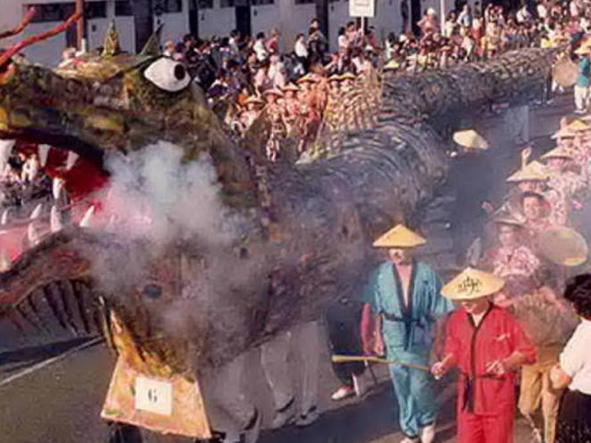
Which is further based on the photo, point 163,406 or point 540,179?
point 540,179

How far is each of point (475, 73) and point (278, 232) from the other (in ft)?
32.8

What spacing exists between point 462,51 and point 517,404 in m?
13.2

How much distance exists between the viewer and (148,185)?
7.07 m

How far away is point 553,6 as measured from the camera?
36.5m

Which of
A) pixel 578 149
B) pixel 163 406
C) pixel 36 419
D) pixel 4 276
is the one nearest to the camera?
pixel 4 276

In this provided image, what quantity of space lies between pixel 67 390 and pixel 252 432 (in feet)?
6.81

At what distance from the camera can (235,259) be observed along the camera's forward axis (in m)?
7.60

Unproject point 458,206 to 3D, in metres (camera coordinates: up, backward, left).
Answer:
(0.18, -16.05, -1.91)

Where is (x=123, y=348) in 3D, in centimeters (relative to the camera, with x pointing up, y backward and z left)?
(-71, -770, 97)

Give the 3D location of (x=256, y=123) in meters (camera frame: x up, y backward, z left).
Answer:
(0.57, -8.02, 0.23)

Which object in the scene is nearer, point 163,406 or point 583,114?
point 163,406

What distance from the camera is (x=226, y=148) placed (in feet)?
24.5

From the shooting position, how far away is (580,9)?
35750 millimetres

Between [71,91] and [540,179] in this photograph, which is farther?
[540,179]

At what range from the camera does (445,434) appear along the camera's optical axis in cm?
900

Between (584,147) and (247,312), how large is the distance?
5.67 m

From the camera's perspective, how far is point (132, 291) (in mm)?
7281

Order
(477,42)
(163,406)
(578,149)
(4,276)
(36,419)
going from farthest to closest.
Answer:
(477,42) → (578,149) → (36,419) → (163,406) → (4,276)

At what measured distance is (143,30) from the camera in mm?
24602

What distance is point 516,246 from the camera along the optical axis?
854 cm

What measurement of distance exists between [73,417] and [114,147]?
124 inches

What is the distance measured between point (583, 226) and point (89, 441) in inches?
205
